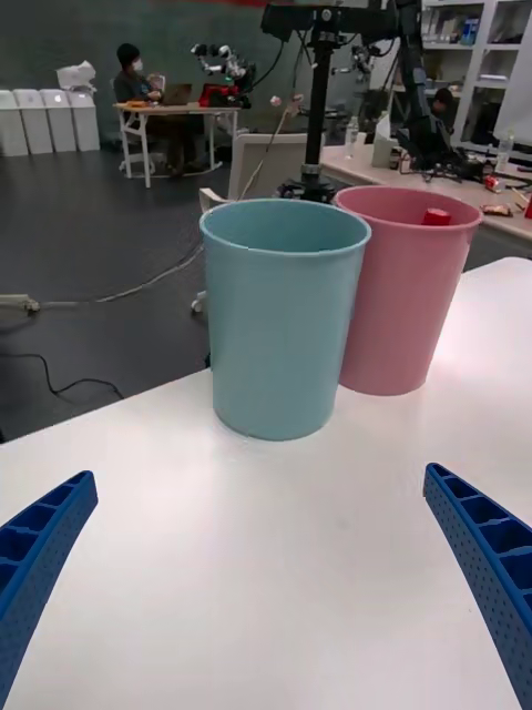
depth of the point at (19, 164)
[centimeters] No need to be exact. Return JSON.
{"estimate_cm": 548}
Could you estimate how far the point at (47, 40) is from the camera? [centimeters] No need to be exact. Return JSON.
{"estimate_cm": 530}
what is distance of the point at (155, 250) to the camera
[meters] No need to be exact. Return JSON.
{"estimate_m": 3.15}
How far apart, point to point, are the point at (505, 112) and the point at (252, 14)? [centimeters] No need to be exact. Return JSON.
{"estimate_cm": 398}
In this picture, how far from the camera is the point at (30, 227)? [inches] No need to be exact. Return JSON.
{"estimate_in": 138}
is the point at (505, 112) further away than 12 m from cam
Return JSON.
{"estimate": false}
